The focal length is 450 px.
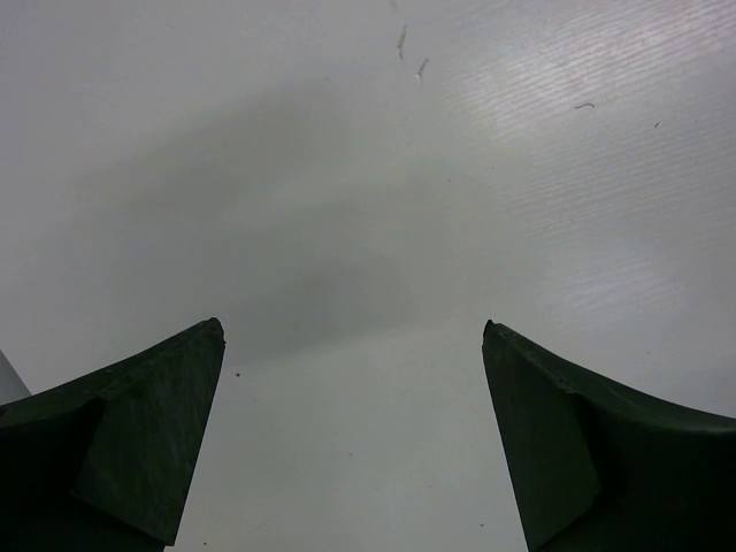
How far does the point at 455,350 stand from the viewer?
0.303 m

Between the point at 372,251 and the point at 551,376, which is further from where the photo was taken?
the point at 372,251

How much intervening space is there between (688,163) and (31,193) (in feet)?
1.314

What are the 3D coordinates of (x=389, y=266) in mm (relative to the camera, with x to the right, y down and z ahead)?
(11, -7, 287)

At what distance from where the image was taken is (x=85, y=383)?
0.092 m

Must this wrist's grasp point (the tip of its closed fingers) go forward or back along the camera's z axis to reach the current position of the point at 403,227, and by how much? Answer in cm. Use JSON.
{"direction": "forward", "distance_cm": 12.8}

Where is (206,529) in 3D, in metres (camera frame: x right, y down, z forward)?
(-0.141, 0.216, 0.380)

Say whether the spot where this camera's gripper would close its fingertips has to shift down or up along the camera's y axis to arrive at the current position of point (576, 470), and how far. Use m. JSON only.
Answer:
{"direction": "down", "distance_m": 0.017}

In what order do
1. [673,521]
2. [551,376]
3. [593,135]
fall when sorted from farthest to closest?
1. [593,135]
2. [551,376]
3. [673,521]

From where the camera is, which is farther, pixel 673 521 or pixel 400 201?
pixel 400 201

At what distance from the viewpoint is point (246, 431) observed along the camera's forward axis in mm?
341

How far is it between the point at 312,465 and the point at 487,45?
1.017 ft

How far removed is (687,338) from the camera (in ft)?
0.936

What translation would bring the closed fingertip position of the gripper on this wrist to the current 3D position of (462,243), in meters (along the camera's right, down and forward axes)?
(0.062, -0.039, 0.128)

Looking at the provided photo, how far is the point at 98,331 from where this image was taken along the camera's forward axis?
32.1 centimetres

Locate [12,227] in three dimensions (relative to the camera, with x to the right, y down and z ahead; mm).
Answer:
(-241, -33, 298)

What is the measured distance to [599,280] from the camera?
27.8 centimetres

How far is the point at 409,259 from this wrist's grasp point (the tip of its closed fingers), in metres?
0.141

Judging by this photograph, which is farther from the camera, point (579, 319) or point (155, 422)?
point (579, 319)

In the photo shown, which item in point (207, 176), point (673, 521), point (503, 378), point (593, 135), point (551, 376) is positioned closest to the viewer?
point (673, 521)

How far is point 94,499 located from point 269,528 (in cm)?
34.2

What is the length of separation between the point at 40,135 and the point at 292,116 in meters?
0.160

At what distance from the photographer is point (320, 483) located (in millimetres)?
353

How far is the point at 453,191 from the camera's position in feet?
0.878

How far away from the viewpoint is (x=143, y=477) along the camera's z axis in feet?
0.320

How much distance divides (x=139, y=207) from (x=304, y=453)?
0.696 ft
